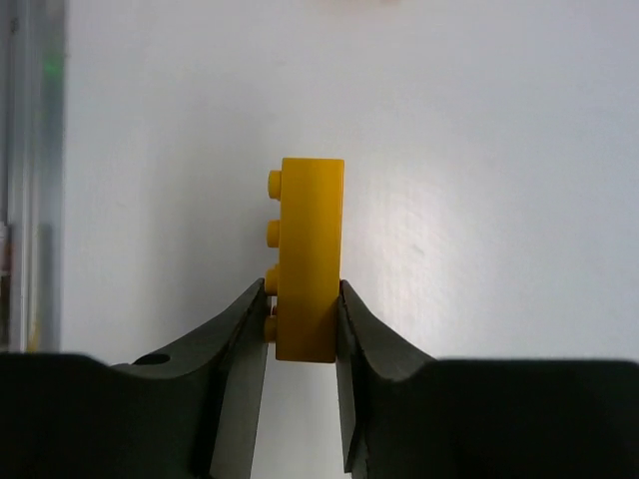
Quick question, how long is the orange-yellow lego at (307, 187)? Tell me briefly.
About 66 millimeters, I think.
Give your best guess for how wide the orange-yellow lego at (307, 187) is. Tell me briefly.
roughly 20 millimeters
